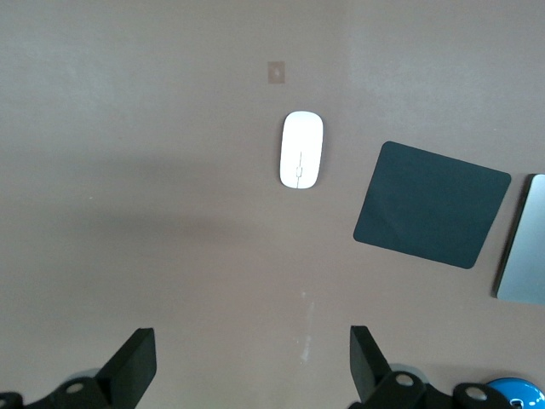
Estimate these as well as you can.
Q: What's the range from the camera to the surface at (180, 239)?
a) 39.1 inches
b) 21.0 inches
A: b) 21.0 inches
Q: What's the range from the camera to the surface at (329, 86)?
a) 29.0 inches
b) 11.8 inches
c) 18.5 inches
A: c) 18.5 inches
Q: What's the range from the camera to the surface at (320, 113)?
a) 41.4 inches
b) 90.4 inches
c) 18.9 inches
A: c) 18.9 inches
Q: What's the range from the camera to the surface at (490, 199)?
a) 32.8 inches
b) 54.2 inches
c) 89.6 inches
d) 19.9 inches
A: d) 19.9 inches
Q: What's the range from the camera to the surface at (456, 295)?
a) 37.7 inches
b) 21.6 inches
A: b) 21.6 inches
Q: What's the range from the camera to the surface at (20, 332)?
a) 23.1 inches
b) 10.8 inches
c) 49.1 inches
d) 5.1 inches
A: a) 23.1 inches
